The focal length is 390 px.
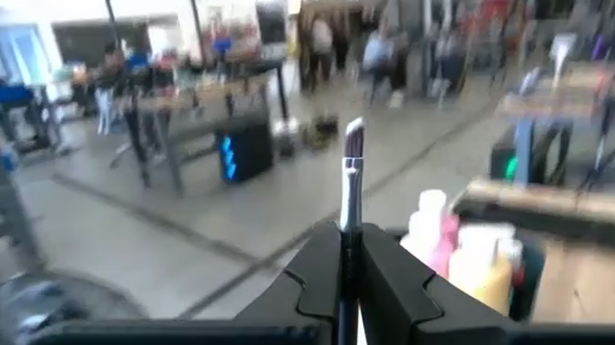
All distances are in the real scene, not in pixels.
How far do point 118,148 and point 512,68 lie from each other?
17.544ft

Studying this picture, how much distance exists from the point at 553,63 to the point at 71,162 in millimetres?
5539

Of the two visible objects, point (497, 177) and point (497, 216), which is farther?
point (497, 177)

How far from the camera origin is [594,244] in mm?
558

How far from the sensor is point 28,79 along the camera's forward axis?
4.396 metres

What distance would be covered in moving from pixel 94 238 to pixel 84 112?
8.281ft

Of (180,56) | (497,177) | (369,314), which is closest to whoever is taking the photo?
(369,314)

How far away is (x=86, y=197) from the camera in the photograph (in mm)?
3790

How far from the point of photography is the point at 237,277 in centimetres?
216.3

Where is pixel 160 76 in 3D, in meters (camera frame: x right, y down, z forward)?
(-1.397, -0.908, 3.715)

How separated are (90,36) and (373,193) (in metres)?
3.785

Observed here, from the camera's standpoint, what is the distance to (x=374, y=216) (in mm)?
2650

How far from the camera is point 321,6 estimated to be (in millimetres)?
5281

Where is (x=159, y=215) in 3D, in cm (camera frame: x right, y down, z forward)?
(-121.1, 35.4, 317.6)

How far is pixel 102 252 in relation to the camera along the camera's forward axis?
2.674m

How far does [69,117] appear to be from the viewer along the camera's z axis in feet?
15.428

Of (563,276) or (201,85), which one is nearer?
(563,276)
